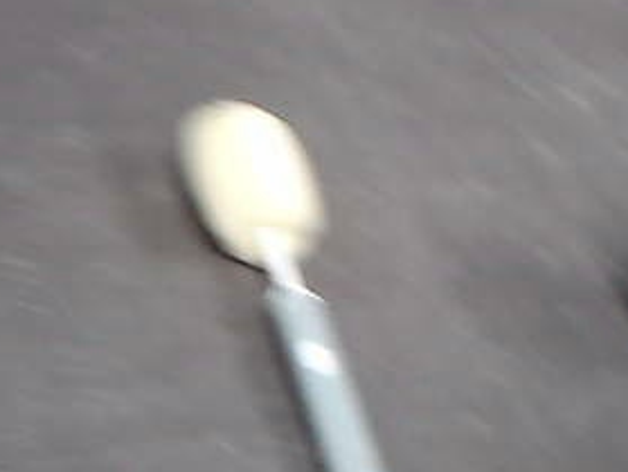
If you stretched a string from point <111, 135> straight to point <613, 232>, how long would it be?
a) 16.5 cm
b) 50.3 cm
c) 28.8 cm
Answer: c)
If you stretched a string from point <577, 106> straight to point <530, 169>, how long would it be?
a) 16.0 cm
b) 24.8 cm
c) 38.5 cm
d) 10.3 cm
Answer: d)
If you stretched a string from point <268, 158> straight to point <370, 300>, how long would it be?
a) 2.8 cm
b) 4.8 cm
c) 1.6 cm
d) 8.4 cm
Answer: d)
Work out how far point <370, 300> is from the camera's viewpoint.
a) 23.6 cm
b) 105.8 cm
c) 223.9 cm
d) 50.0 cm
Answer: d)
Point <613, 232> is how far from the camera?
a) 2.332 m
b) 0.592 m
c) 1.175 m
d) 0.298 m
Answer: b)
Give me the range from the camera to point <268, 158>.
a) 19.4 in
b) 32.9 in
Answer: a)
